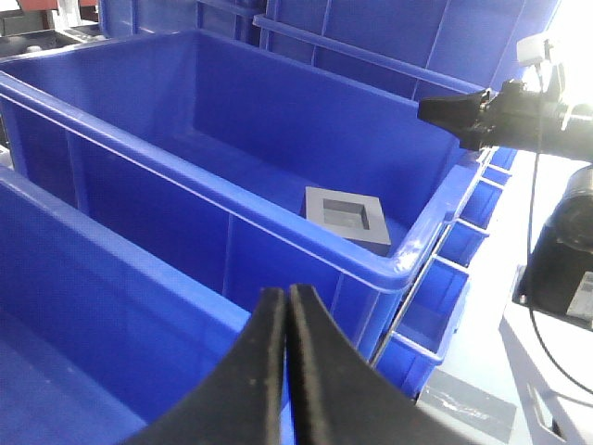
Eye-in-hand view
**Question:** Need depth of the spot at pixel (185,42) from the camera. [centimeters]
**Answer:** 69.4 centimeters.

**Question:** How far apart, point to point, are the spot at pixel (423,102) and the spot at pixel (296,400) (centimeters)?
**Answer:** ~47.9 centimeters

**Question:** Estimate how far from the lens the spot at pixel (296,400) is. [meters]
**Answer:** I'd say 0.095 meters.

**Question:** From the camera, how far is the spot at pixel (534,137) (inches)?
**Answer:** Roughly 17.9 inches.

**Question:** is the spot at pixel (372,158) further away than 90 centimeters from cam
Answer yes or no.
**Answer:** No.

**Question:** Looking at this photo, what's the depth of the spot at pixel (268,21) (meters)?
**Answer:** About 0.821 meters.

